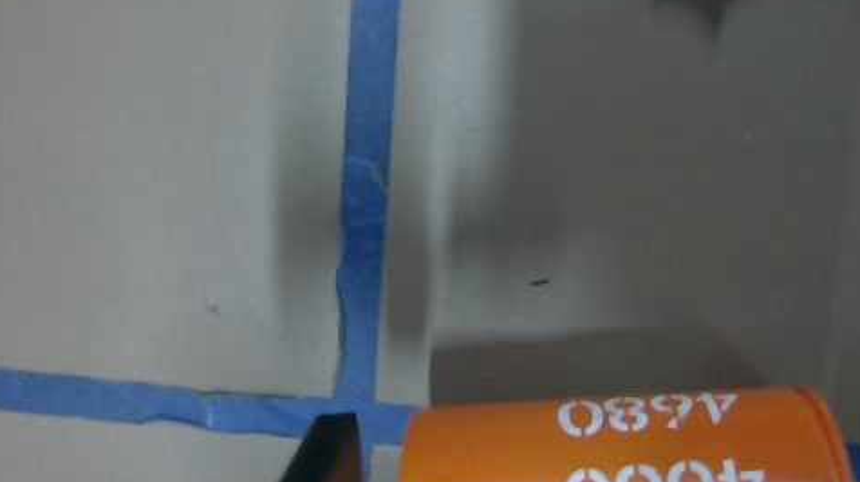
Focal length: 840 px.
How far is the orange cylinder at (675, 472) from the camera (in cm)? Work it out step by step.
Physical size ≈ 8.0 cm
Edge pixels: (400, 472), (851, 472)
Size in the image = 851 − 400 = 451 px
Depth = focal length × physical size ÷ size in the image = 840 × 8.0 ÷ 451 = 14.9 cm
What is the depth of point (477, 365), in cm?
18.4
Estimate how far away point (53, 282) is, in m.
0.182
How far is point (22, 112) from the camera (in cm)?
17.6
